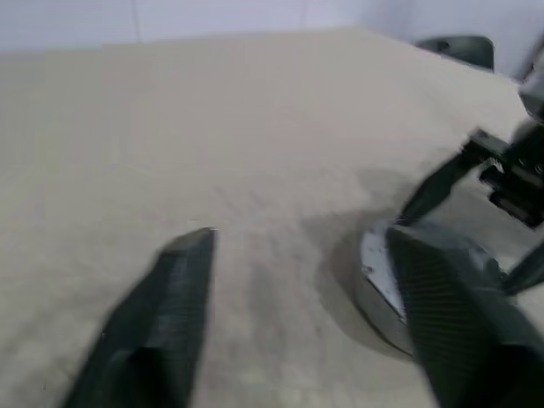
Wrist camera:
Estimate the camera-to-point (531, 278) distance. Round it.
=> approximately 18 cm
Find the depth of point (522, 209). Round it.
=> approximately 22 cm
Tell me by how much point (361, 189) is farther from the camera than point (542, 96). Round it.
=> approximately 13 cm
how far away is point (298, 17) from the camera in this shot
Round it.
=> approximately 86 cm
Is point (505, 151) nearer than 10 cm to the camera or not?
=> no
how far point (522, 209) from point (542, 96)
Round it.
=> approximately 8 cm
